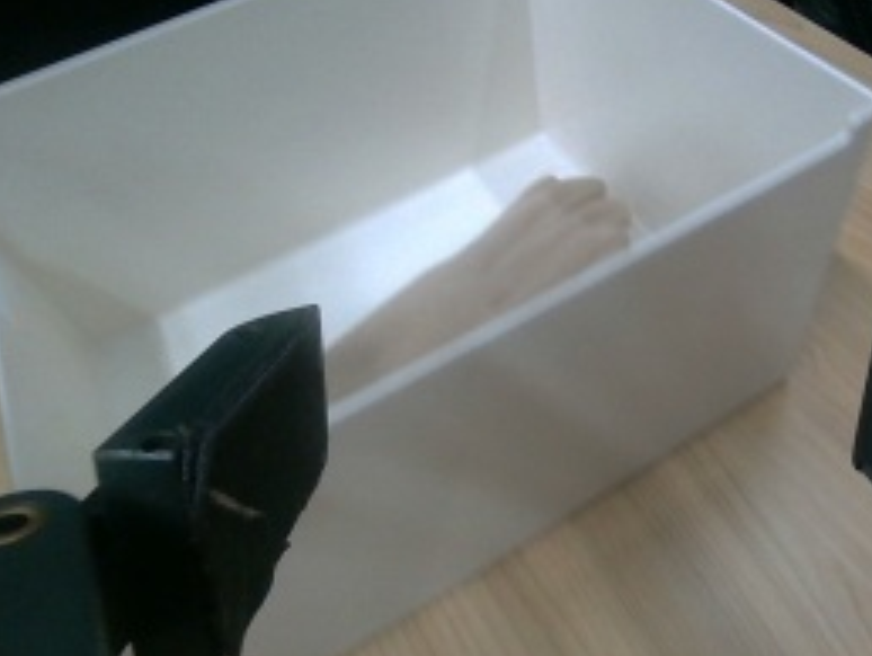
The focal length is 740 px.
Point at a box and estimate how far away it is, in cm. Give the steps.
Location: (616, 336)
Edges: (7, 438), (815, 59)
Size in pixels = sqrt((815 - 7)^2 + (438 - 59)^2) = 892 px
Real size ≈ 28.5 cm
Distance = focal length * real size / size in pixels = 740 * 28.5 / 892 = 23.6 cm
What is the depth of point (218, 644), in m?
0.068
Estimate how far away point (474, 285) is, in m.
0.335
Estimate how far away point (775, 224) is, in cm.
22.1
